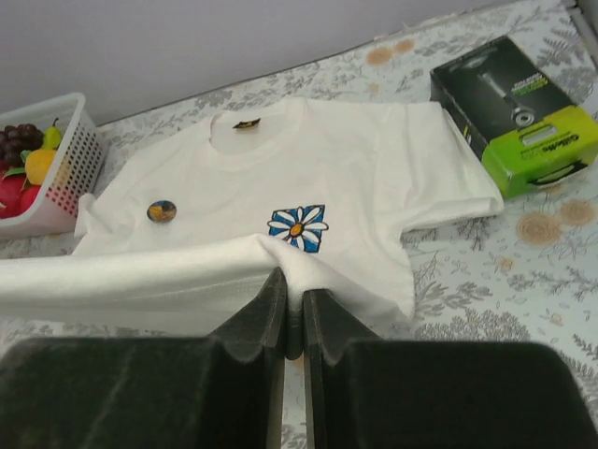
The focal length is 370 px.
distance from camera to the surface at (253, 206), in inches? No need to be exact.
That's 21 inches.
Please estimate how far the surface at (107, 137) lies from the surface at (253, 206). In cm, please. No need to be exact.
The distance is about 42 centimetres.
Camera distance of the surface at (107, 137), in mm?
About 741 millimetres from the camera.
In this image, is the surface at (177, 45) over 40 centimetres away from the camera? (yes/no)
Yes.
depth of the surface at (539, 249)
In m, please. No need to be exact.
It's about 0.37 metres away.
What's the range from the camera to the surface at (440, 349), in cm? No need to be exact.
The camera is 3 centimetres from the surface at (440, 349).
